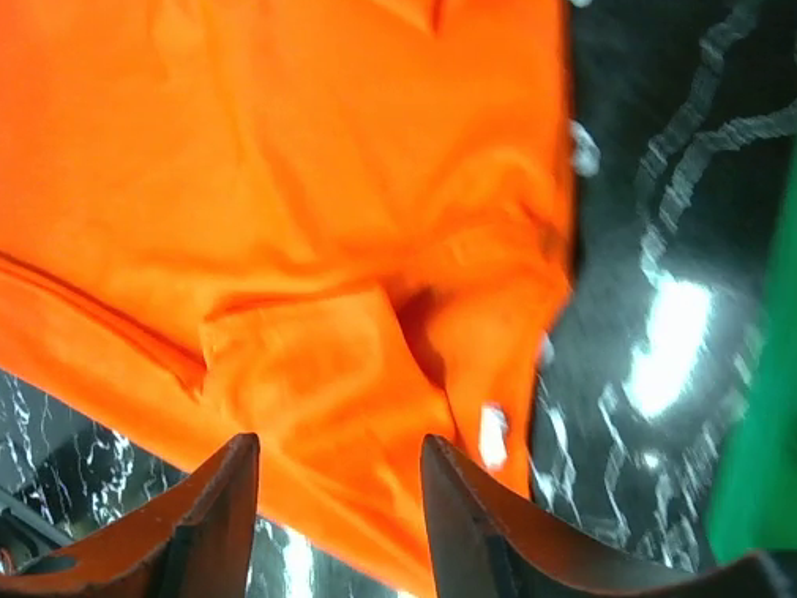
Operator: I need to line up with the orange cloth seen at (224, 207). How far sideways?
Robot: 0.063 metres to the left.
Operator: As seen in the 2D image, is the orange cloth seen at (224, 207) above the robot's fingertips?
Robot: Yes.
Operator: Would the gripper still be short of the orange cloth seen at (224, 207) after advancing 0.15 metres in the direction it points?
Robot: Yes.
